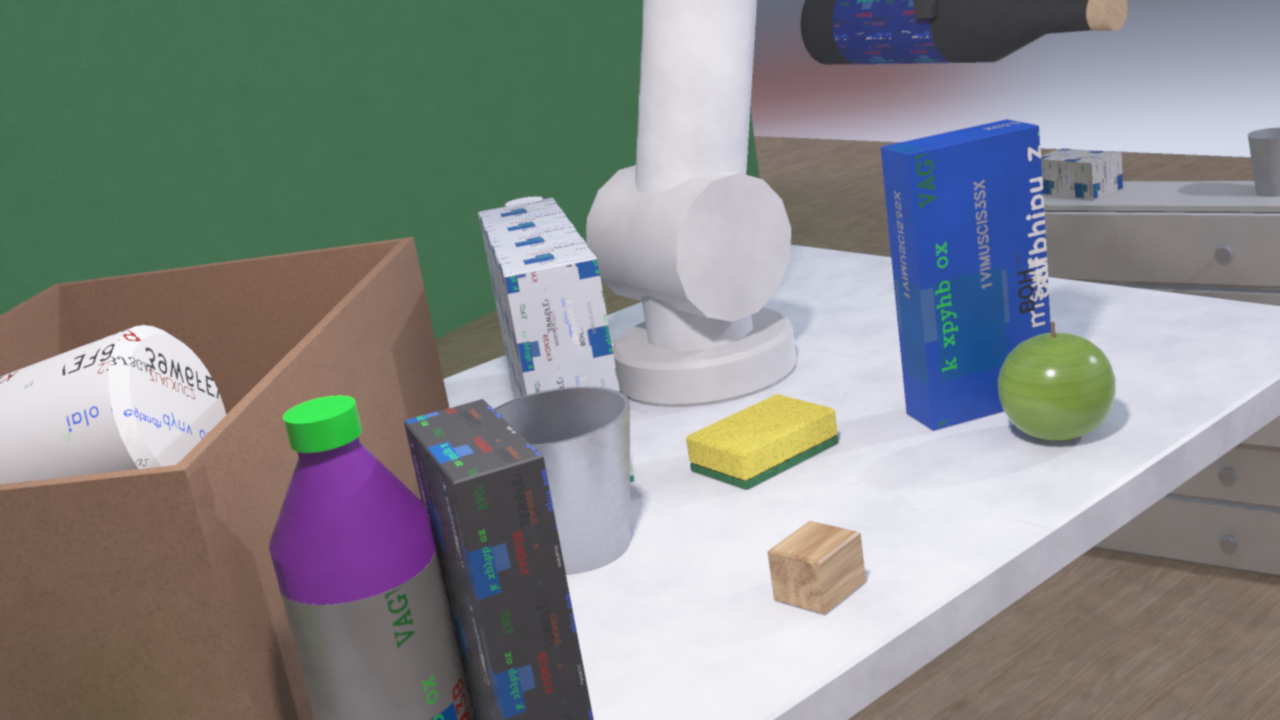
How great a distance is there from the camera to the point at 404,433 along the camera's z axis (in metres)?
0.842

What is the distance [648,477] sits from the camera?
2.940ft

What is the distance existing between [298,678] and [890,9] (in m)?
0.792

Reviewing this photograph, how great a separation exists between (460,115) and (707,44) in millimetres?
3582

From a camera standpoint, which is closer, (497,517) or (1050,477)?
(497,517)

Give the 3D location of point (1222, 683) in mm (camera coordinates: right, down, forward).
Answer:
(885, 491, 2055)

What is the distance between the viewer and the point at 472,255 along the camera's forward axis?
14.882ft

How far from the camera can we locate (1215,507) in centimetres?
231.9

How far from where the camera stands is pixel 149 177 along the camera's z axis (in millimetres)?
3541

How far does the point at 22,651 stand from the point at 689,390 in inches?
20.52

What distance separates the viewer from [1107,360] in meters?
0.834

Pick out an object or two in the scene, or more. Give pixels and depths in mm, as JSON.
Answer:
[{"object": "bottle", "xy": [362, 580], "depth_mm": 553}]

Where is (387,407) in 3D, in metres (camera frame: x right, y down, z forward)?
(-0.152, 0.029, 0.815)

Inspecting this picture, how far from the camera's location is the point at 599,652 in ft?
2.284

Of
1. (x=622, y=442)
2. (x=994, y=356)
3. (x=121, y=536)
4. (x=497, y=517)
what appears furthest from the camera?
(x=994, y=356)

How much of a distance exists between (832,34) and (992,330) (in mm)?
439

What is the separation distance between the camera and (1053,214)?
2304 millimetres

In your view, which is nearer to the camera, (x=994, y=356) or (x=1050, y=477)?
(x=1050, y=477)
